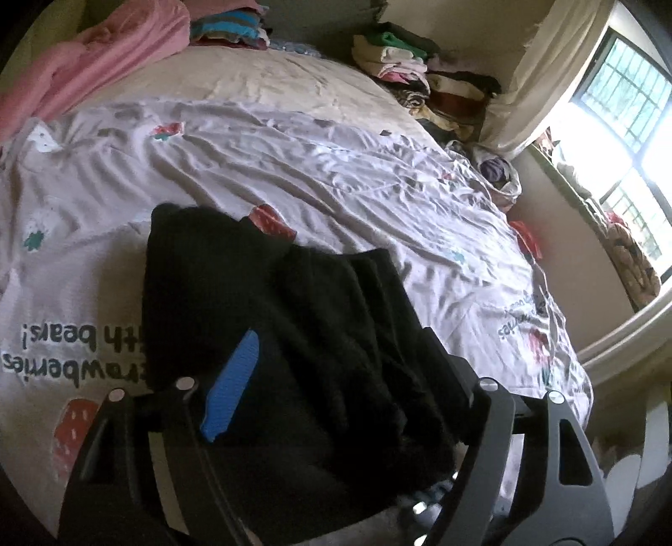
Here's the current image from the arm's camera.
Which is further into the scene, the spot at (536, 203) or the spot at (445, 243)? -> spot at (536, 203)
Which has the larger depth value, the spot at (476, 131) or the spot at (304, 174)? -> spot at (476, 131)
Say the depth of the spot at (407, 272). Give it in meters. -> 0.305
I need to know if the spot at (480, 316) is closer than 0.4 metres to the camera. Yes or no? -> Yes
